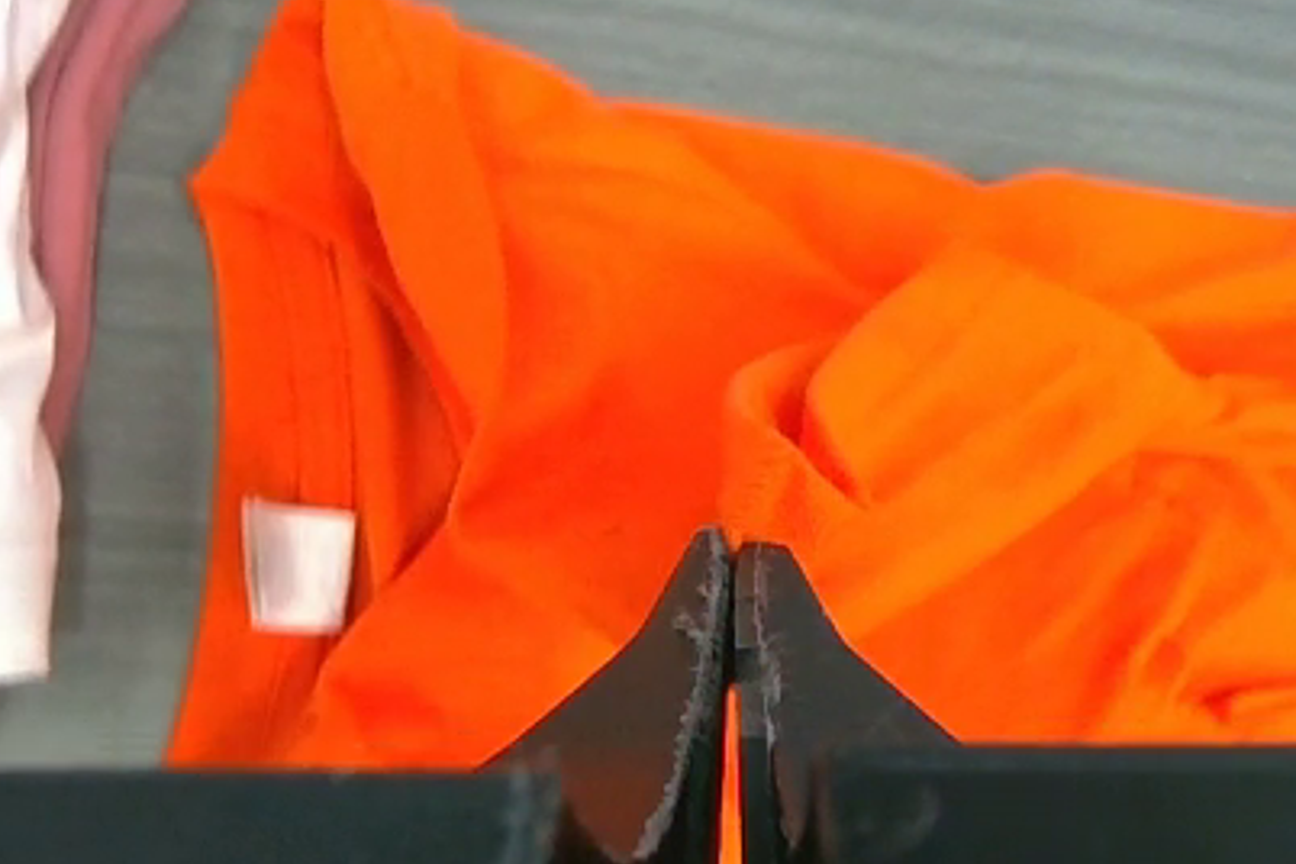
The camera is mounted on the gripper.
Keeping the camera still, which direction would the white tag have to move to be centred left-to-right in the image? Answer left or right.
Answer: right
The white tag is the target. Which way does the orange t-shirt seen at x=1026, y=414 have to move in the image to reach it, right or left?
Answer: left
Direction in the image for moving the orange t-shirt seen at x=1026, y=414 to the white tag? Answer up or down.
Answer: down
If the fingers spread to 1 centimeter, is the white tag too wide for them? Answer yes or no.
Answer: yes
